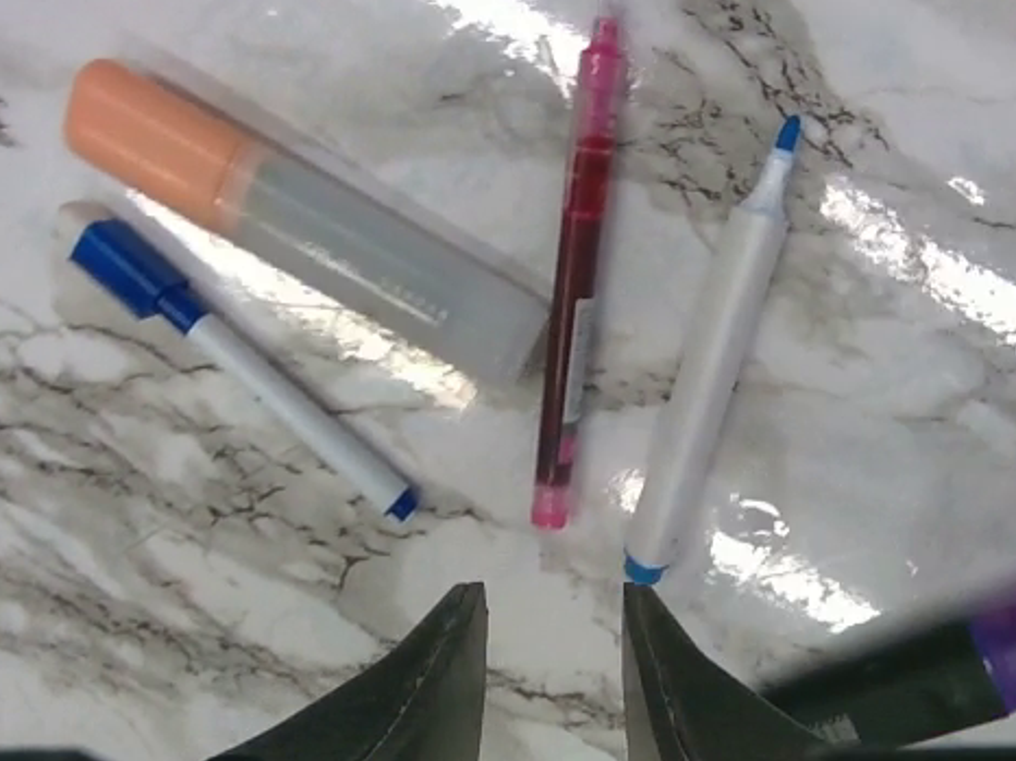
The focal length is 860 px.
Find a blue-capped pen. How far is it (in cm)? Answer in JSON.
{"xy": [94, 240], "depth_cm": 20.6}
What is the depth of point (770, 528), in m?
0.21
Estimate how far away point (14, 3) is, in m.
0.20
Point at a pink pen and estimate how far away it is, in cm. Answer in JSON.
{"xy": [605, 62], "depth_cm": 17.8}
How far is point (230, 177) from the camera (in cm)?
19.0
